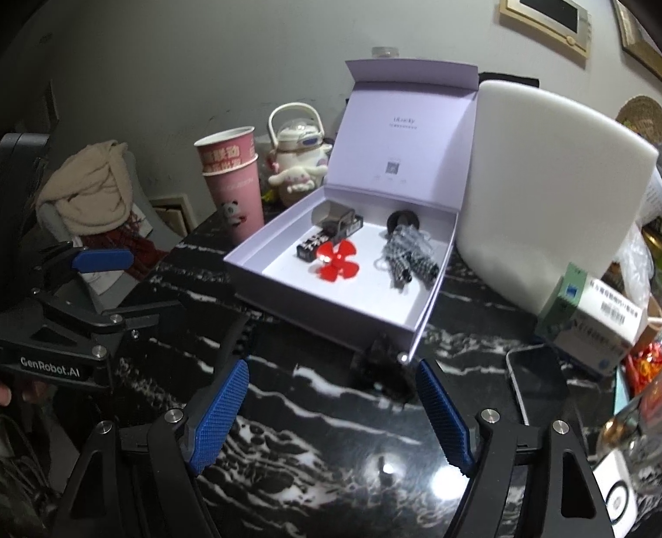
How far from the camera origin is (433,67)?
1.035ft

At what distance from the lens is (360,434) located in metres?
0.19

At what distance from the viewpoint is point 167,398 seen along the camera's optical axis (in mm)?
217

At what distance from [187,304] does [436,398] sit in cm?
33.2

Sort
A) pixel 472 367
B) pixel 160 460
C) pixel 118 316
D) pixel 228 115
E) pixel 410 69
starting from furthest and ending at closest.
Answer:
pixel 228 115 > pixel 410 69 > pixel 472 367 > pixel 118 316 > pixel 160 460

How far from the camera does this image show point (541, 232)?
0.23m

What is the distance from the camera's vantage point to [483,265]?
307 mm

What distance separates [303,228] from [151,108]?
896mm

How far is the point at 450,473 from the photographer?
150 mm

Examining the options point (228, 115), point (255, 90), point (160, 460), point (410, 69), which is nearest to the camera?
point (160, 460)

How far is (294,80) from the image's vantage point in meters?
0.56

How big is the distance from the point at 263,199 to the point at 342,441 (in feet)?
1.60

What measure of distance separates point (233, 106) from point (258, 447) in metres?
0.82

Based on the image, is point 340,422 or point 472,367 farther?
point 472,367

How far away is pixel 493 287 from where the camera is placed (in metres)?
0.30

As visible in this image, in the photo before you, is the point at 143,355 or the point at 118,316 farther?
the point at 143,355

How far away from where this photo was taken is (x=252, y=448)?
18.2 cm

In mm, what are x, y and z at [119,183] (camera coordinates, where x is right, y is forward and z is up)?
(-754, 709, 324)

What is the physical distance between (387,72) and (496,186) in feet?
0.91

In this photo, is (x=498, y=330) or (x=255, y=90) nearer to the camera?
(x=498, y=330)

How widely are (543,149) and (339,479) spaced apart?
356mm

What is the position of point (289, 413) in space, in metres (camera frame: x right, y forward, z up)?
(-0.036, 0.208, -0.125)

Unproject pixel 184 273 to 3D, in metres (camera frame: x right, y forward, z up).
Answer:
(-0.229, 0.378, -0.004)
